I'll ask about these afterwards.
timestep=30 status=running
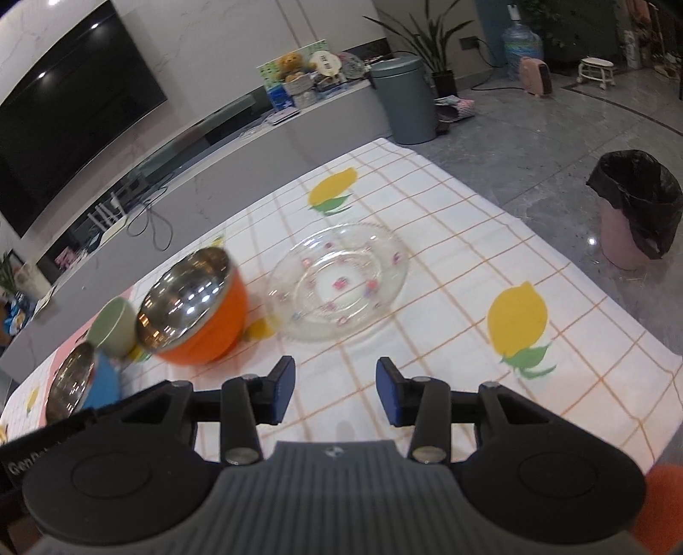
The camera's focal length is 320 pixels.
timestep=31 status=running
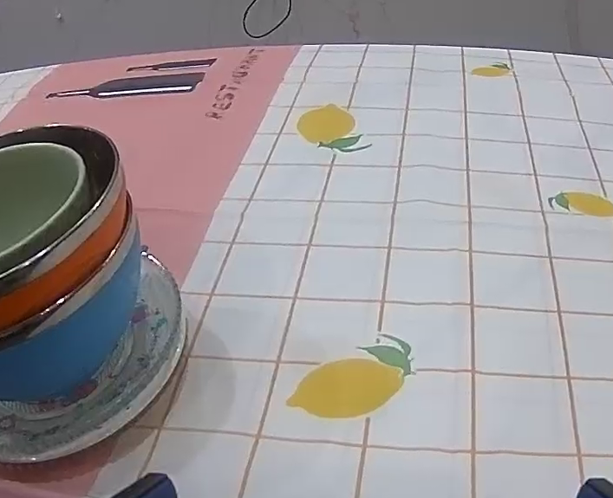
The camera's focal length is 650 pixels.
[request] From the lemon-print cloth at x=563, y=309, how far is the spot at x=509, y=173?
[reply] 12 cm
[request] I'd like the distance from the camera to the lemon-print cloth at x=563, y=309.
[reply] 26 cm
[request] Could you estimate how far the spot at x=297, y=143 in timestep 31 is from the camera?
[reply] 40 cm
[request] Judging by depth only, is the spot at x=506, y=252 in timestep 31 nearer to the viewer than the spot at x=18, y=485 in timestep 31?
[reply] no
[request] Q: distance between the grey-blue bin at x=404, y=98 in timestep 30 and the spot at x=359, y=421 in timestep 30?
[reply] 134 cm
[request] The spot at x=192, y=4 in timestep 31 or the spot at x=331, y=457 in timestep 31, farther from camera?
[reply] the spot at x=192, y=4 in timestep 31
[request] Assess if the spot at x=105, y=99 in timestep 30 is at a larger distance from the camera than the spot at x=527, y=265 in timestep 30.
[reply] yes
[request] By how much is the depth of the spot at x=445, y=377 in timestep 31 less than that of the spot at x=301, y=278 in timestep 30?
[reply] 9 cm
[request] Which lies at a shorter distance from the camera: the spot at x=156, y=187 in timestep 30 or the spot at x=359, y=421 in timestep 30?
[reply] the spot at x=359, y=421 in timestep 30
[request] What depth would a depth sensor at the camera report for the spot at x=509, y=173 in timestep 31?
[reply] 35 cm
